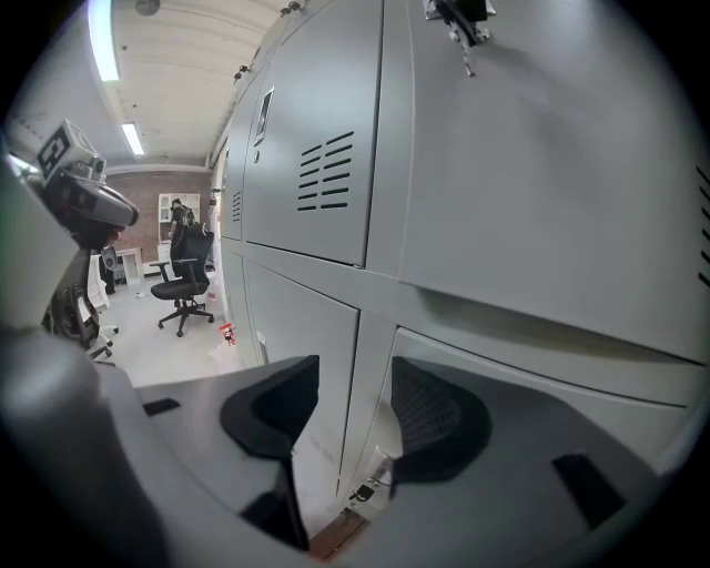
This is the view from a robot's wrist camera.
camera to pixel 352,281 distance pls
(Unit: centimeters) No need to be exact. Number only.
12
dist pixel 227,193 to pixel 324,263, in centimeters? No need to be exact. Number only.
43
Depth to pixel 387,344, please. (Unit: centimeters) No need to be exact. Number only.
11
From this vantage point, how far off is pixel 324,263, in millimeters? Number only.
140
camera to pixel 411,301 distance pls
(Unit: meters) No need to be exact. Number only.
0.10
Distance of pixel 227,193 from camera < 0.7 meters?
yes
